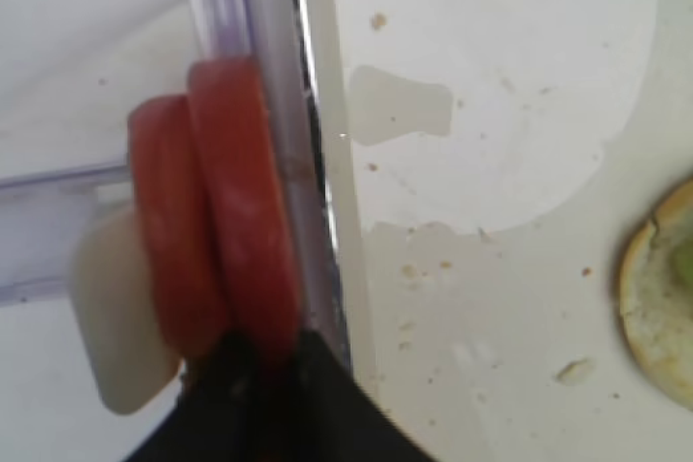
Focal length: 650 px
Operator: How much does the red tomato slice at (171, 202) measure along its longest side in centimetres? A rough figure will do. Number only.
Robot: 5
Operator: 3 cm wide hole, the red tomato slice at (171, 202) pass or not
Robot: yes
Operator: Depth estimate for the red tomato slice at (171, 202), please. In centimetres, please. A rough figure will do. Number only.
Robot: 11
